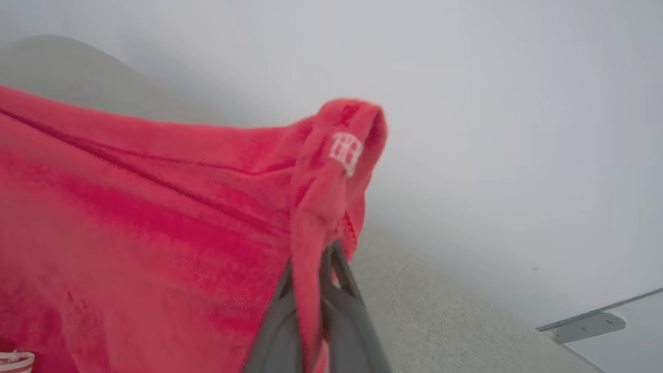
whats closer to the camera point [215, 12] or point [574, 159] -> point [574, 159]
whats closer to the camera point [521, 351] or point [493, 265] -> point [521, 351]
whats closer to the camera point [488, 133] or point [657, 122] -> point [657, 122]
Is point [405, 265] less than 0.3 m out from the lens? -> No
